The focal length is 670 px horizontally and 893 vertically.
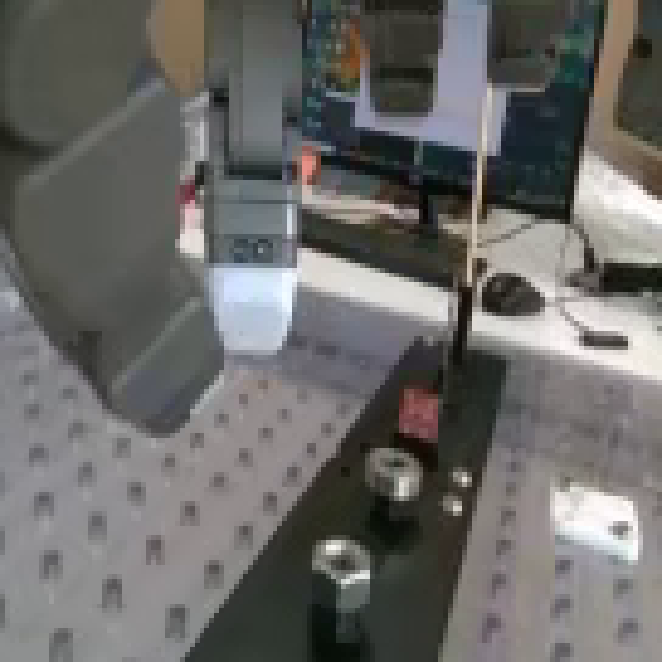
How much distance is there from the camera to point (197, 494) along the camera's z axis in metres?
0.282

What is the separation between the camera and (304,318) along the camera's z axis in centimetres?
50.2

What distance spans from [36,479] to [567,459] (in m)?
0.263

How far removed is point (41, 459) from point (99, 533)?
5.4cm

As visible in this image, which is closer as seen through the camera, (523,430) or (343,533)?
(343,533)

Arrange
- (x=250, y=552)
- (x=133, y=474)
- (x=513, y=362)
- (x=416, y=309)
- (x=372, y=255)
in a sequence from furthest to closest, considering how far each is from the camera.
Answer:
(x=372, y=255) > (x=416, y=309) > (x=513, y=362) > (x=133, y=474) > (x=250, y=552)

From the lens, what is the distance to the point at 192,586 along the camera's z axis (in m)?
0.232

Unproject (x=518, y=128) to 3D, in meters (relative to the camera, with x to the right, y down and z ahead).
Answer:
(0.312, -0.253, 1.094)

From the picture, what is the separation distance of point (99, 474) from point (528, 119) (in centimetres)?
95.9

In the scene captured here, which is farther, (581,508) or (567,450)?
(567,450)

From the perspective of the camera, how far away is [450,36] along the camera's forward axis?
113.7cm

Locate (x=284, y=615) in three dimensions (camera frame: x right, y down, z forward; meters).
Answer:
(-0.015, 0.069, 0.215)

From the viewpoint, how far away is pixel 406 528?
0.267 meters

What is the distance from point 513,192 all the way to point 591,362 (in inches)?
15.15

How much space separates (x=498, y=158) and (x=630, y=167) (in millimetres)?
1809

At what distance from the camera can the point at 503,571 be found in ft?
0.866

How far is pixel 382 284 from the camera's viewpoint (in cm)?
92.6

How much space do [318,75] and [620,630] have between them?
1.104 meters

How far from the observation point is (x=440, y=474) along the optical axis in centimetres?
30.8

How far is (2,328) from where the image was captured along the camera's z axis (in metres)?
0.399

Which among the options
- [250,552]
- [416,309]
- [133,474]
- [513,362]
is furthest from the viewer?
[416,309]

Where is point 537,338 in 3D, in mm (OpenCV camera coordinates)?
(259, 7, 820)

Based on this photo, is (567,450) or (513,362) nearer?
(567,450)
